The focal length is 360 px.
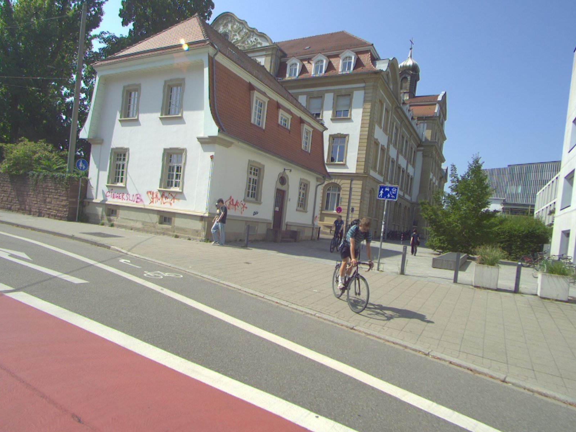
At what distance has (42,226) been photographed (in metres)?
15.2

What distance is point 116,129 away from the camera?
59.7 feet

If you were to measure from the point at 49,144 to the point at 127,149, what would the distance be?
28.0 ft

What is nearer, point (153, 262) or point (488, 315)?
point (488, 315)

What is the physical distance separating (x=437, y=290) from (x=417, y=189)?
165 ft

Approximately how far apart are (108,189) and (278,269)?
1222 centimetres

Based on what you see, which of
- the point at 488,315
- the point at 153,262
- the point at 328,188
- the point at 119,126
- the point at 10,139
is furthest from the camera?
the point at 328,188

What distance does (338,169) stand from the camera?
3512 cm

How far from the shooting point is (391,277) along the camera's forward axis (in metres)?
10.6

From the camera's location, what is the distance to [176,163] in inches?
638

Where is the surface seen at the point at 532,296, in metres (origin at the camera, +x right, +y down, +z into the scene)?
(6.59, 2.10, 9.67)

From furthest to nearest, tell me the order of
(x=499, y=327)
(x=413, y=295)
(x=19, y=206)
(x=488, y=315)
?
(x=19, y=206) → (x=413, y=295) → (x=488, y=315) → (x=499, y=327)

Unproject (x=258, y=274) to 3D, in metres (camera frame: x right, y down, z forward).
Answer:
(-0.79, 1.49, 9.31)

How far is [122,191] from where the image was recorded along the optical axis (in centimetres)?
1770

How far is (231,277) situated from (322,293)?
225cm

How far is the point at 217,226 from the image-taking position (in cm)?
1412

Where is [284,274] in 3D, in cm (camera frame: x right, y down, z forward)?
(-9, 154, 976)

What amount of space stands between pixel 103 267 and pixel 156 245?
475 cm

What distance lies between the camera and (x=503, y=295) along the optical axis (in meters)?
9.35

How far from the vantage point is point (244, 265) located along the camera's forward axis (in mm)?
10418

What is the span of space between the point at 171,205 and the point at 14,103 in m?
20.0

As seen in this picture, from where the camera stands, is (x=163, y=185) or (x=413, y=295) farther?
(x=163, y=185)

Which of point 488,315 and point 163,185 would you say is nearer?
point 488,315
